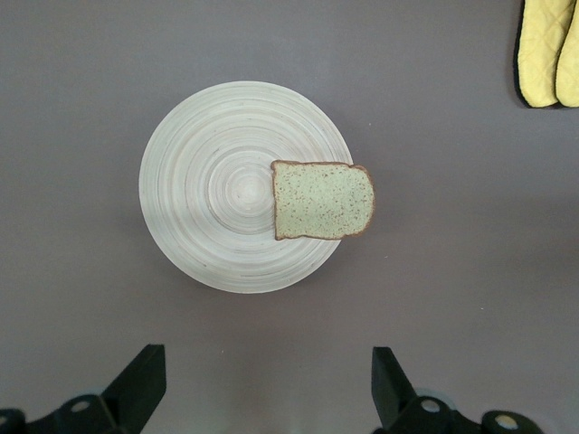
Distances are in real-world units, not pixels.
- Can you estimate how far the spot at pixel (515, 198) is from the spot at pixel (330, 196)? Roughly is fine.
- about 13 inches
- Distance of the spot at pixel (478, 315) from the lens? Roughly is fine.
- about 24 inches
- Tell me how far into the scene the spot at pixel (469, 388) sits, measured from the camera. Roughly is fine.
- about 26 inches
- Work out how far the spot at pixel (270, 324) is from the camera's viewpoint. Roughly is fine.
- about 23 inches
